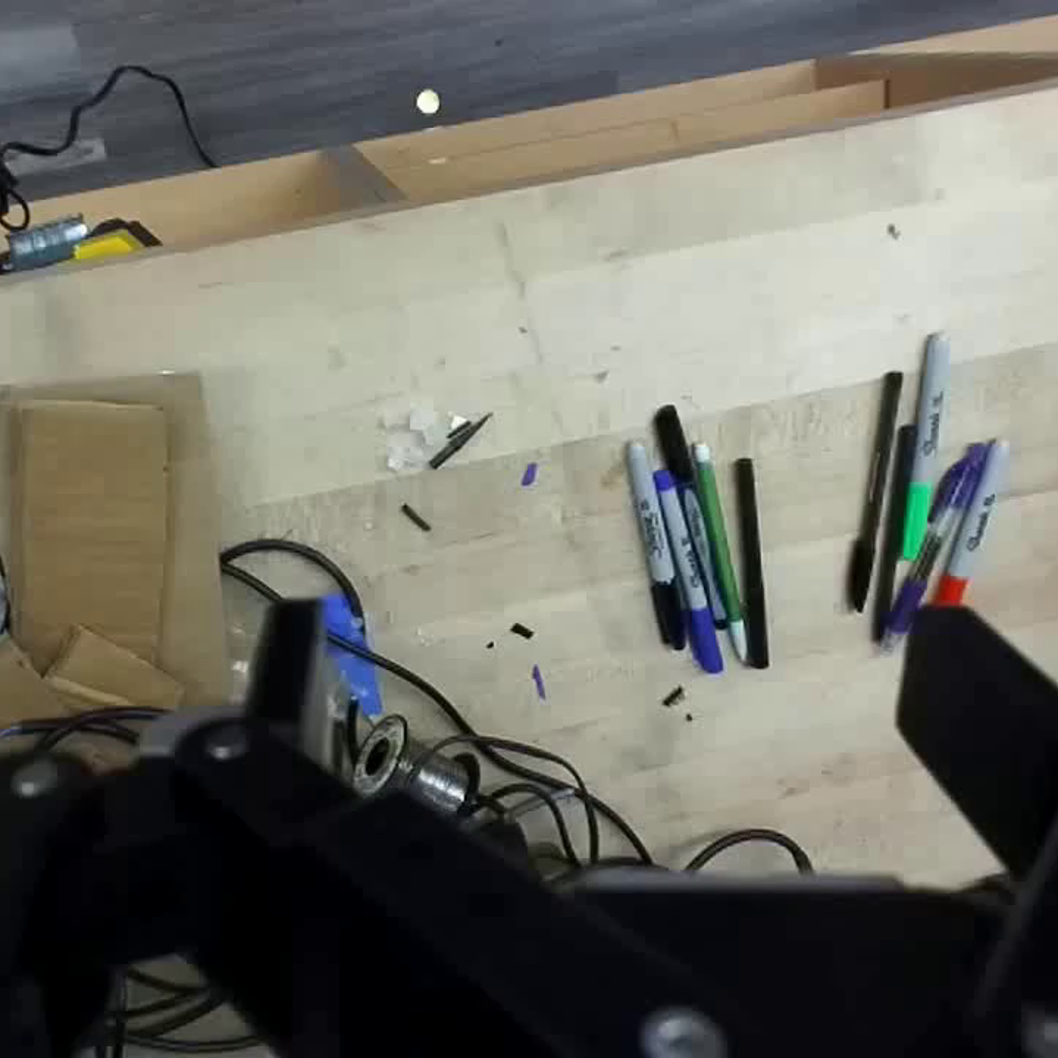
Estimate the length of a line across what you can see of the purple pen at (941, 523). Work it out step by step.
Real span: about 13.4 cm
Endpoints: (889, 649), (974, 444)
Span in pixels = sqrt((974 - 889)^2 + (649 - 444)^2) = 222 px
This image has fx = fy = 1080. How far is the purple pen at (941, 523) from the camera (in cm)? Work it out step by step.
Depth = focal length * real span / span in pixels = 1080 * 13.4 / 222 = 65.2 cm
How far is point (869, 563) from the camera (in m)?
0.644
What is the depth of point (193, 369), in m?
0.546
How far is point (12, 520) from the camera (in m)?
0.527
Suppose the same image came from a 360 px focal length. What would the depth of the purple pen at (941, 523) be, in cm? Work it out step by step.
Depth = focal length * real span / span in pixels = 360 * 13.4 / 222 = 21.7 cm
